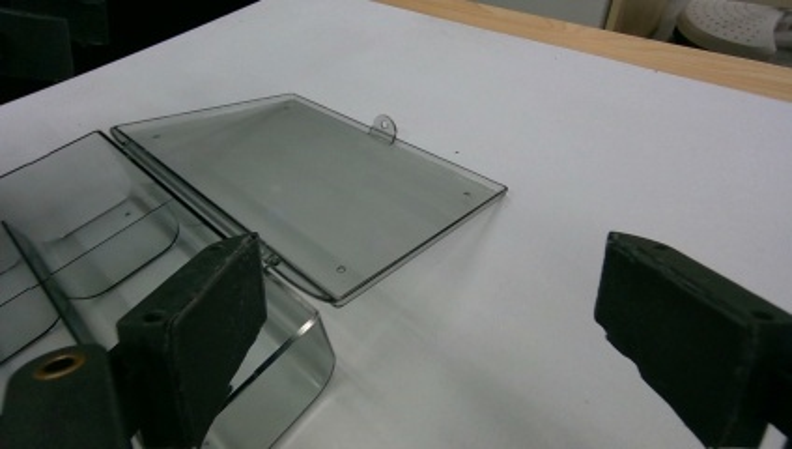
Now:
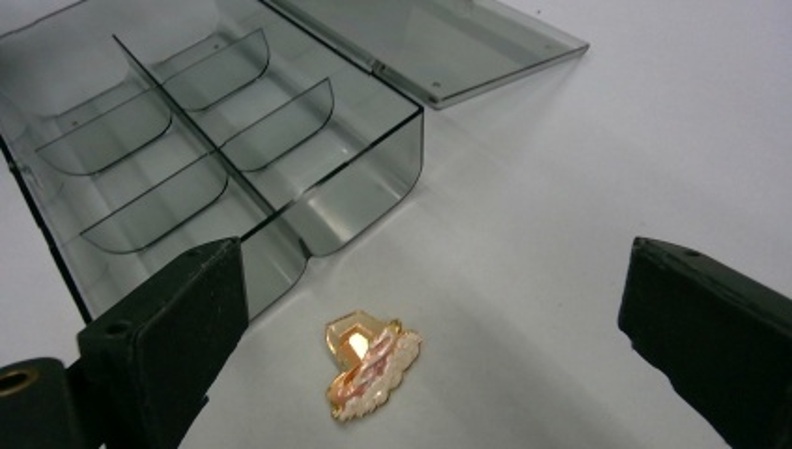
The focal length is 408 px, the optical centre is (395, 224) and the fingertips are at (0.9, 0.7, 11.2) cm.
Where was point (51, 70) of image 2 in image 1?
out of view
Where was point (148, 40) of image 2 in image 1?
[47, 218]
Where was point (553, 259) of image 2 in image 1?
out of view
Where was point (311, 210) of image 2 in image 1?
out of view
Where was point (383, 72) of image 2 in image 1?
[278, 268]
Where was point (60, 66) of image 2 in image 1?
out of view
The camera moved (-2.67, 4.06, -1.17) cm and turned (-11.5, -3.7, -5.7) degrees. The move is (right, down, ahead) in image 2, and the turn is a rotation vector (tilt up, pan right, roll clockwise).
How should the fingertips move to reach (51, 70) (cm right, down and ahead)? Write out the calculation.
Same point in image 1: out of view, so can't triangulate
Depth by eye ≈ 21.0 cm
Right of the camera ≈ -17.9 cm
Down from the camera ≈ -8.0 cm
From the fingertips = (right, down, depth) - fingertips = (-17.9, -8.0, 21.0) - (0.9, 0.7, 11.2) = (-18.8, -8.7, 9.8) cm
Between the fingers? no
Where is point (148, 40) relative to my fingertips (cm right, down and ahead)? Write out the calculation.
Same point in image 1: (47, 218)
Lens distortion: small
Without the rotation = (47, 218) rotated by (11.5, 3.7, 5.7) degrees = (87, 104)
Shift in y = 104 - 40 = 64 px
Pixels from centre = 104 - 224 = -120 px
Depth = (focal length * move down - pixels from centre * move ahead) / shift = (408 * 4.06 - (-120) * (-1.17)) / 64 = (1656.48 - 140.4) / 64 = 1516.08 / 64 = 23.7 cm
Right of the camera ≈ -14.5 cm
Down from the camera ≈ -10.9 cm
From the fingertips = (right, down, depth) - fingertips = (-14.5, -10.9, 23.7) - (0.9, 0.7, 11.2) = (-15.4, -11.6, 12.5) cm
Between the fingers? no
